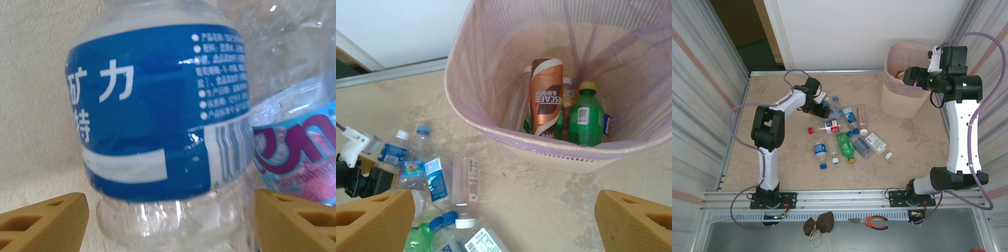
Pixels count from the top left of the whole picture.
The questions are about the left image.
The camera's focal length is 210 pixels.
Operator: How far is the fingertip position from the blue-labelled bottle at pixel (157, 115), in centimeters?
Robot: It measures 5.7 cm.
